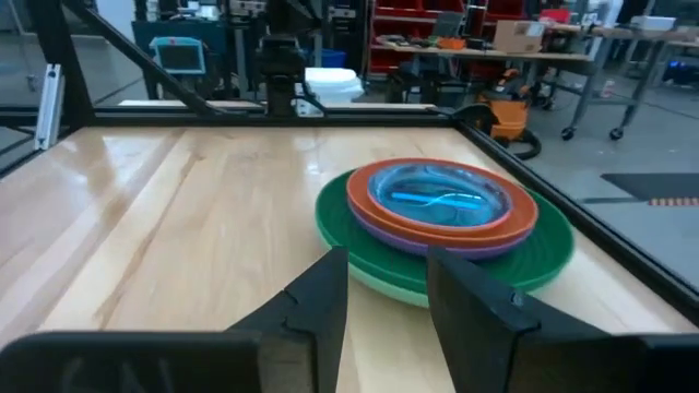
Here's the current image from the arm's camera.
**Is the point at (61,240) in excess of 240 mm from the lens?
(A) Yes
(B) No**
(A)

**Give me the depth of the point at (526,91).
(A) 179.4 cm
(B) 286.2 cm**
(B)

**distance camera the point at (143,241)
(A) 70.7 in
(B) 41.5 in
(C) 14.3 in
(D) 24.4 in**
(C)

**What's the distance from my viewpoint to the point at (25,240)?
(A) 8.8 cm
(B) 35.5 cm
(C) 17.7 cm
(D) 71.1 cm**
(B)

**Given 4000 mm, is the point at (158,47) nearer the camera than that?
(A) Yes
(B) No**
(A)

